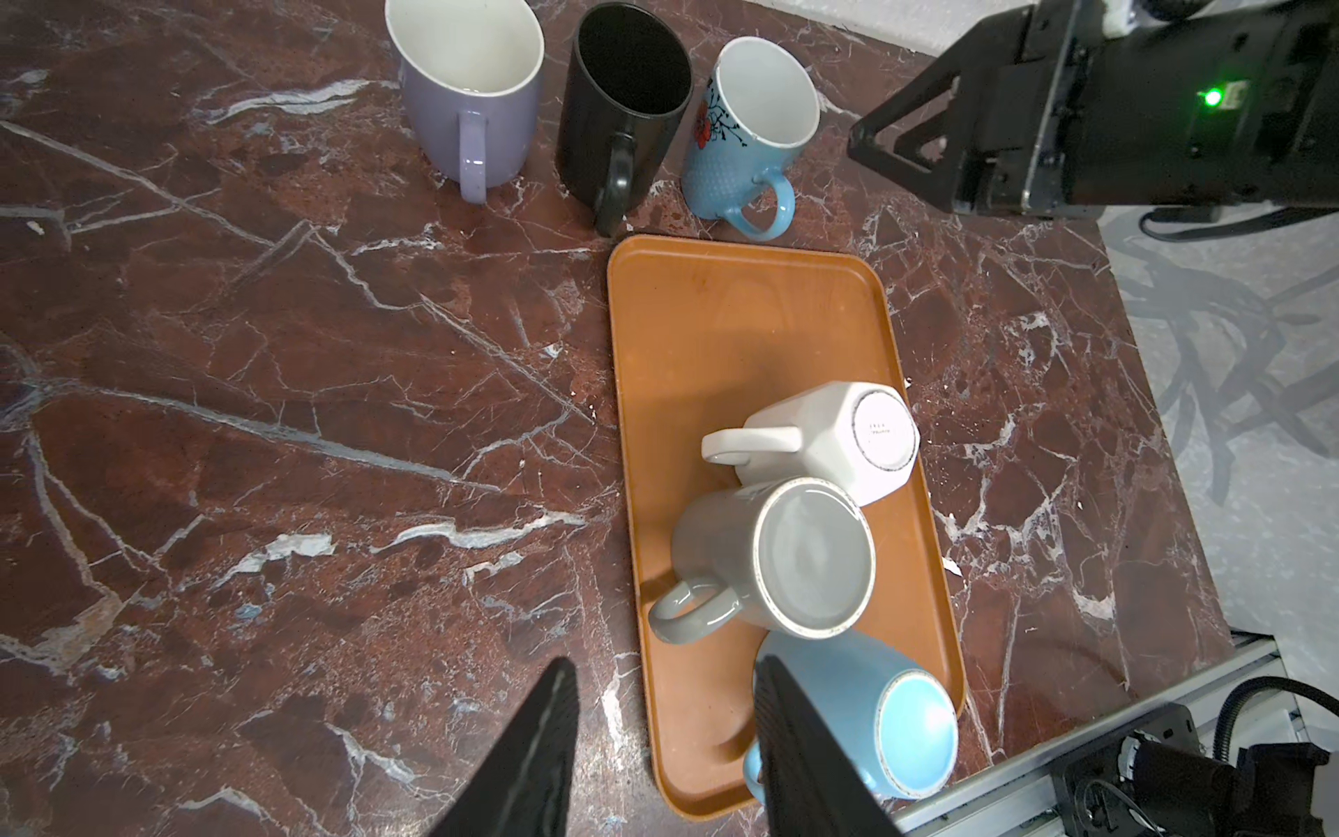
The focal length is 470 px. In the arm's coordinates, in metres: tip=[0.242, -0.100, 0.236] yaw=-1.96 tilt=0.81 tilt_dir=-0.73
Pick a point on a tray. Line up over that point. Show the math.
Tray: at (724, 326)
Spot straight below the gripper: (542, 602)
Gap right in the picture: about 0.133 m
Gap up in the picture: about 0.198 m
Picture right, in the arm's axes = (cos(yaw), sin(yaw)) = (cos(-1.96), sin(-1.96)) = (-0.379, -0.925)
Picture up, in the arm's axes = (-sin(yaw), cos(yaw)) = (0.925, -0.379)
Move = gap right * picture right + gap up * picture up = 0.133 * (-0.379, -0.925) + 0.198 * (0.925, -0.379) = (0.133, -0.198) m
Target = tip + move = (0.242, -0.100) + (0.133, -0.198) = (0.375, -0.298) m
Distance to move = sqrt(0.133^2 + (-0.198)^2) = 0.239 m
Already lined up (within 0.02 m)? 0.239 >= 0.02, so no
